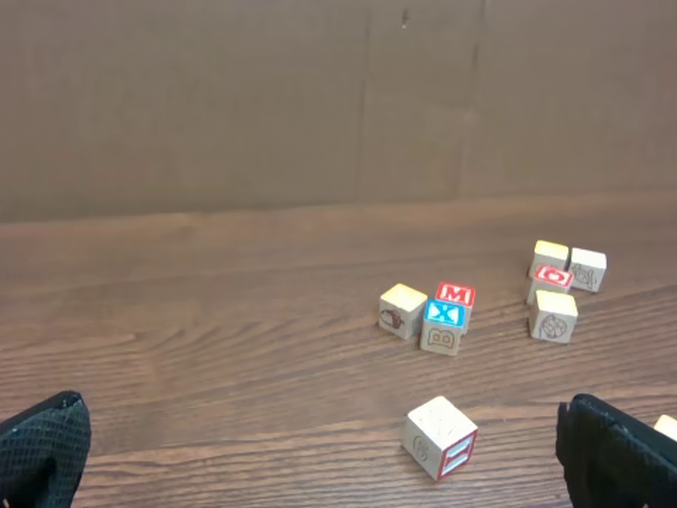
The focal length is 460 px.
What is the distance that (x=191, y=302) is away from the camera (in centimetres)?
42.3

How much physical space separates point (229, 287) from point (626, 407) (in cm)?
34.2

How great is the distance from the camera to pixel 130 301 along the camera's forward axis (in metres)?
0.419

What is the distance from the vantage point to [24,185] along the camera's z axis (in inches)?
21.81

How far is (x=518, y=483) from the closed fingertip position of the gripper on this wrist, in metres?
0.236

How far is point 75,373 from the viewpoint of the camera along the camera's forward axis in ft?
1.106

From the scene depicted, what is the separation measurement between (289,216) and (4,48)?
36.8 centimetres

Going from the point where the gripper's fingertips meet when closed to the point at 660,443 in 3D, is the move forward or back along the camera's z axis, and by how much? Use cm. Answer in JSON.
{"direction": "back", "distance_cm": 2.2}

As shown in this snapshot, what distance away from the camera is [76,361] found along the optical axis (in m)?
0.348

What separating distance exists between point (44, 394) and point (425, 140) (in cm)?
51.4

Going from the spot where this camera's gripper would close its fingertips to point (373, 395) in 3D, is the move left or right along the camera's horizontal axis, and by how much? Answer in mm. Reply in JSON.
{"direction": "right", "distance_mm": 29}

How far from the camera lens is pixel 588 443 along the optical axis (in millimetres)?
86

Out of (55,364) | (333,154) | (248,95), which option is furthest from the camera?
(333,154)

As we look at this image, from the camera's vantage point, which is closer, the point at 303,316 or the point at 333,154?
the point at 303,316

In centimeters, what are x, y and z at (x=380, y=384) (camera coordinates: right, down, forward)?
(3.1, 9.7, 34.2)

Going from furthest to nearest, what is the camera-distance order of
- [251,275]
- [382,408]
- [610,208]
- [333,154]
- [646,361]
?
[610,208] > [333,154] > [251,275] > [646,361] > [382,408]

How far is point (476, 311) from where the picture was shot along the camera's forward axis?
0.425 m

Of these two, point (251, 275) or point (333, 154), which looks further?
point (333, 154)

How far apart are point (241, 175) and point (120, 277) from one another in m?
0.213

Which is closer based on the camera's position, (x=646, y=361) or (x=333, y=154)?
(x=646, y=361)

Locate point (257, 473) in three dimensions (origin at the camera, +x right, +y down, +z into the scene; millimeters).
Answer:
(-49, 132, 273)

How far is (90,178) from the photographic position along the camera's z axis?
1.854 ft

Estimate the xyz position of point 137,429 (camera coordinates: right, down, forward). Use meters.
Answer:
(-0.133, 0.116, 0.295)

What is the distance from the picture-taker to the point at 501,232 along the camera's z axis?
0.574 meters

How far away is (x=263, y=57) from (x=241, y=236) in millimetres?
213

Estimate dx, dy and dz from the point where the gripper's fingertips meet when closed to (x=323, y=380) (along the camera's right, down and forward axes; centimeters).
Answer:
(-0.7, 6.0, 24.7)

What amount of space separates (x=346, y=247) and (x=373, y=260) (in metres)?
0.040
